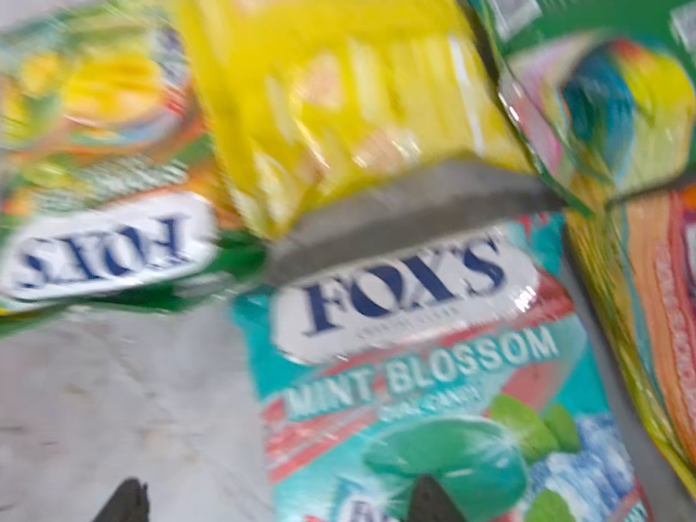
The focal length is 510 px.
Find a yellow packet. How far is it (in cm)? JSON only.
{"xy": [342, 83], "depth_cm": 19.5}
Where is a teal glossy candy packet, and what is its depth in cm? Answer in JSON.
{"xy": [423, 365], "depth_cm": 18.1}
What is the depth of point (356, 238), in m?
0.229
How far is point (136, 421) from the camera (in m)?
0.223
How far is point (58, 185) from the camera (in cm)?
23.0
